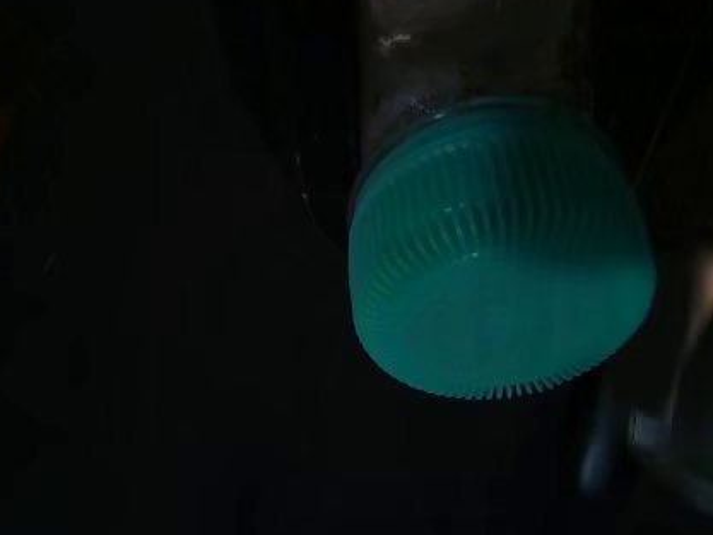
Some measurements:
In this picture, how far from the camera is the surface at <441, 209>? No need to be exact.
about 6 cm

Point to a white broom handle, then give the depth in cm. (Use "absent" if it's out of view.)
absent

